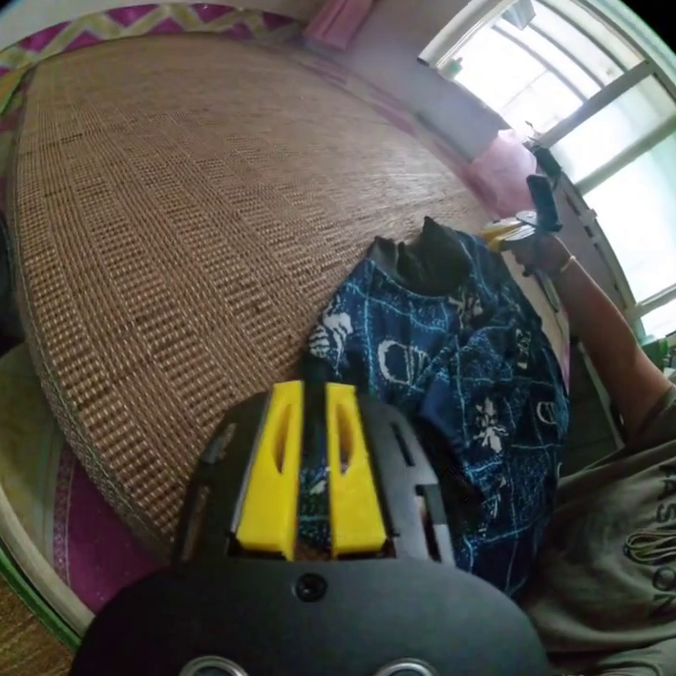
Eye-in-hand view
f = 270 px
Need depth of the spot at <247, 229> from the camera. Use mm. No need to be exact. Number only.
246
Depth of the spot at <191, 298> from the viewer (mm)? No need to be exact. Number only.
188
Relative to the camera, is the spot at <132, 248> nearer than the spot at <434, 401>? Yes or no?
yes
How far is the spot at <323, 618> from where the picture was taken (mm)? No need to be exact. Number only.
33
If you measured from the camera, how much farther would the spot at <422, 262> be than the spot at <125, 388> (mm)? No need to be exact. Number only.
218
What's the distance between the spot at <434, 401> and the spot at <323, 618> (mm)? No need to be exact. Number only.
244
